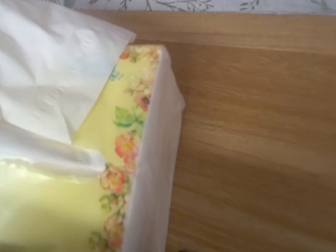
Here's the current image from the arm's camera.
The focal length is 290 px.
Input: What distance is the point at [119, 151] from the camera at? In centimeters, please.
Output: approximately 9.2 centimeters
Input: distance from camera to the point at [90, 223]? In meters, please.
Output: approximately 0.084 meters
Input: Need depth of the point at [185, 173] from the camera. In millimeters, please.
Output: approximately 142 millimeters
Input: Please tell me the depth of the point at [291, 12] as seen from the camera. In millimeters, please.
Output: approximately 188 millimeters
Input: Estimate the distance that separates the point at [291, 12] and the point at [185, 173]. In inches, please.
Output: approximately 4.4 inches
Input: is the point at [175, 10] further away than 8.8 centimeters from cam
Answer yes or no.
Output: yes
